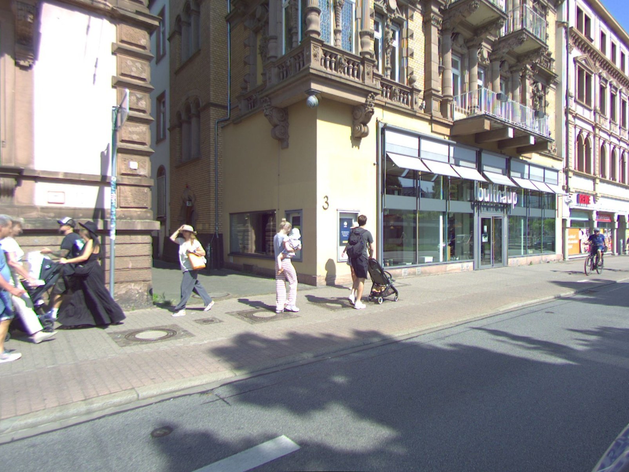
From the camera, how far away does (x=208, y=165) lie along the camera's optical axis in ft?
49.7

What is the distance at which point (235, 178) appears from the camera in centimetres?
1446

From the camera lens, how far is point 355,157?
11.4 metres

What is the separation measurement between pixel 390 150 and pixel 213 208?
23.4ft

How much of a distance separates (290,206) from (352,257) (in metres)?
4.24

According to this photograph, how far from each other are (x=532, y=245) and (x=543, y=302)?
1489 cm

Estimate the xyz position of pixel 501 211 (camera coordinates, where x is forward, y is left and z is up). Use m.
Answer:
(16.53, -8.07, 1.02)

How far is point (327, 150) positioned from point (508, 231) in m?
10.4

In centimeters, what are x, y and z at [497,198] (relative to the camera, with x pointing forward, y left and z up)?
(1586, -755, 150)

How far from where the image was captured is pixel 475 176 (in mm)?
14256

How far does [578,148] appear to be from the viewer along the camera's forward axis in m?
22.3

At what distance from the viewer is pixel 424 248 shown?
14.8 metres

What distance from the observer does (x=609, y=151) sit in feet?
84.5

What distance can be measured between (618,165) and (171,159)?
29828mm

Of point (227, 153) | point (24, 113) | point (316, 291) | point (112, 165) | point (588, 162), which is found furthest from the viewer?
point (588, 162)

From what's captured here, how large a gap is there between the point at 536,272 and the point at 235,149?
1216cm

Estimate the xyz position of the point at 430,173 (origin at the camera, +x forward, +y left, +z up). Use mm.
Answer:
(14394, -4340, 2239)

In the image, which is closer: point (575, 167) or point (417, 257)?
point (417, 257)

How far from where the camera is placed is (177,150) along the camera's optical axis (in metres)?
18.2

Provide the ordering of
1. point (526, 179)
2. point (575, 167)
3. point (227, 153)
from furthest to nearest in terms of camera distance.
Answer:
point (575, 167)
point (526, 179)
point (227, 153)

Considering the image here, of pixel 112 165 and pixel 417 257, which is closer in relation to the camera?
pixel 112 165

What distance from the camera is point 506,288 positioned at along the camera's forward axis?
10553mm

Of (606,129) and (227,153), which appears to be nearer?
(227,153)
